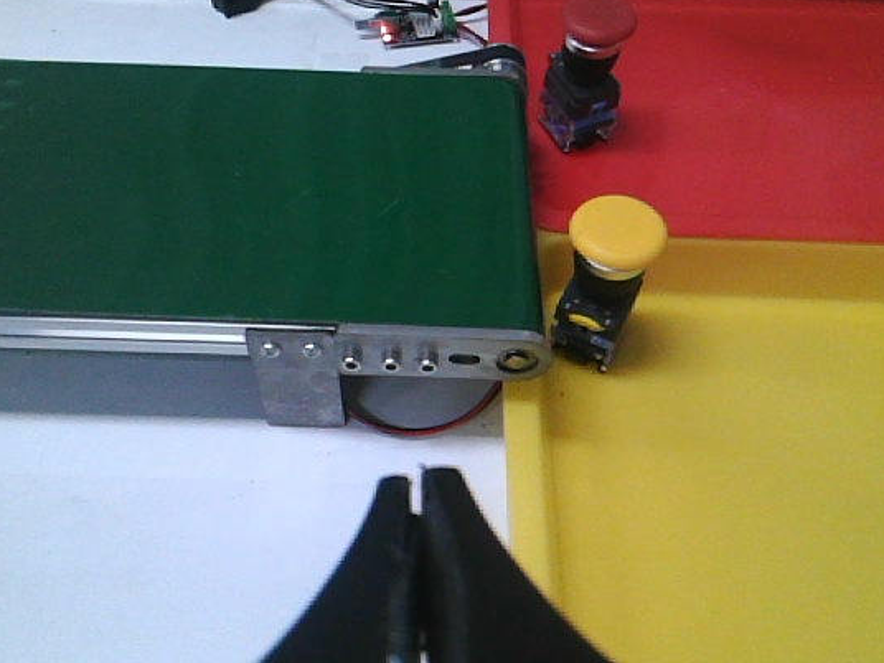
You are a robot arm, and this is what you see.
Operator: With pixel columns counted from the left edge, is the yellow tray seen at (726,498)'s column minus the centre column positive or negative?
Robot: positive
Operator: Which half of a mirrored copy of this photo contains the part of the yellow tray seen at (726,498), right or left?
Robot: left
